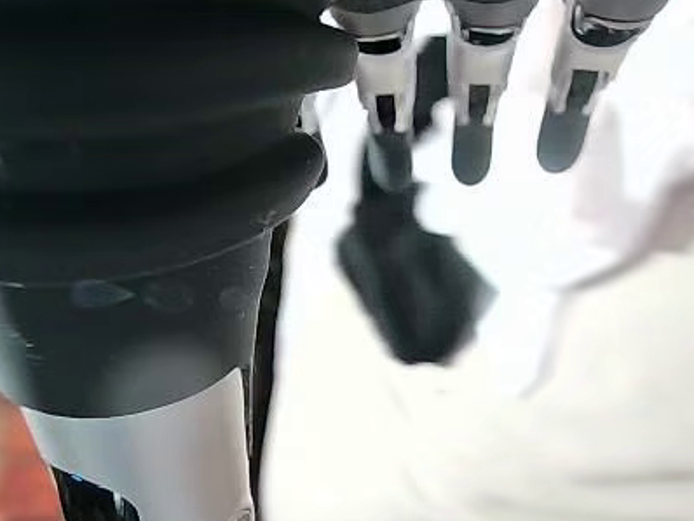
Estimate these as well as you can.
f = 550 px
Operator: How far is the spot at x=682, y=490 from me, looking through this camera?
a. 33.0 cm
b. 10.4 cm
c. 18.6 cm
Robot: a. 33.0 cm
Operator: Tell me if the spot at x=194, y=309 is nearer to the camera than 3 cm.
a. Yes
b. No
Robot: b. No
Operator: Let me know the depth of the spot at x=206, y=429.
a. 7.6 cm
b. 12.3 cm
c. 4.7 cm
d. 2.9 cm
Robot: a. 7.6 cm
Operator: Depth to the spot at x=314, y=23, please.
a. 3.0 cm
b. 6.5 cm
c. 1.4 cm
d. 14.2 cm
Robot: b. 6.5 cm
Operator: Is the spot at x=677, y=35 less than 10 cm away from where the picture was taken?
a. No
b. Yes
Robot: a. No
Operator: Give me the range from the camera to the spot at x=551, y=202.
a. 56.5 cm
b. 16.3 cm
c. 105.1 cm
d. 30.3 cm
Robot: d. 30.3 cm
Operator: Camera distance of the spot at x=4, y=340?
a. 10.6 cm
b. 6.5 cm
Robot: b. 6.5 cm
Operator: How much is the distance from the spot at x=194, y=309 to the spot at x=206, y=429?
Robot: 2.0 cm
